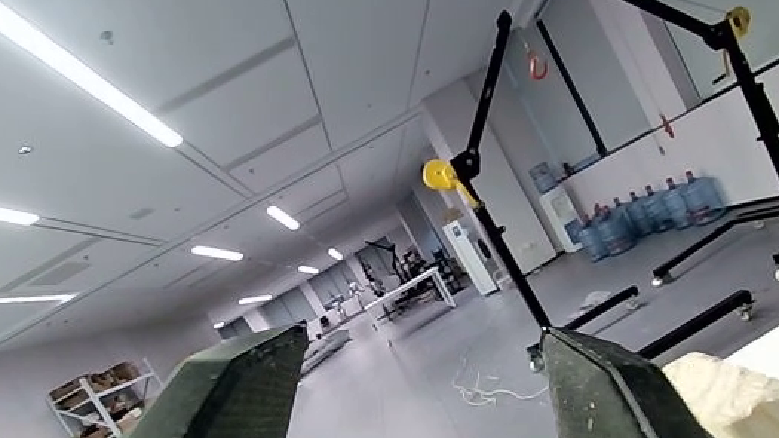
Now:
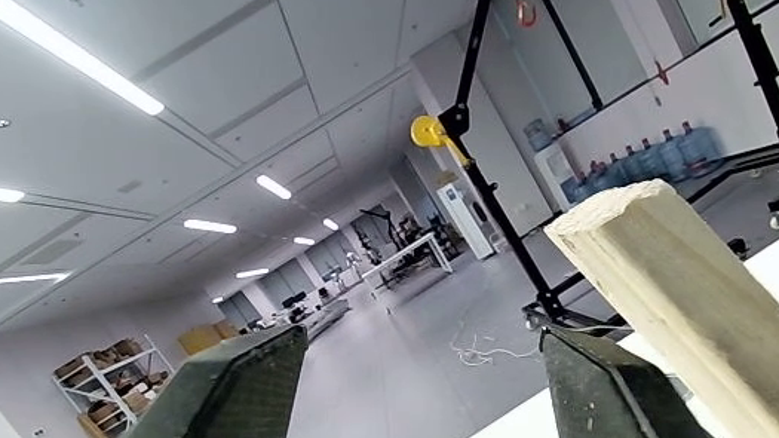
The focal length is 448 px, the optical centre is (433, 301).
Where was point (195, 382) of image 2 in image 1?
on the gripper
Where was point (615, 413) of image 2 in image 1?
on the gripper
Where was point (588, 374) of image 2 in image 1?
on the gripper
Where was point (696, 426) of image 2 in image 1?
on the gripper
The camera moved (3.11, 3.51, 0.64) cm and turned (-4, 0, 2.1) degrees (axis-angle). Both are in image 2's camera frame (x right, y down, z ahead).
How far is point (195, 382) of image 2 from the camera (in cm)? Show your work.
Same point in image 1: it moves with the camera, so can't triangulate
Depth ≈ 6.5 cm
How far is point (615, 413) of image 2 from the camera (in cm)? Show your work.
Same point in image 1: it moves with the camera, so can't triangulate
Depth ≈ 6.7 cm
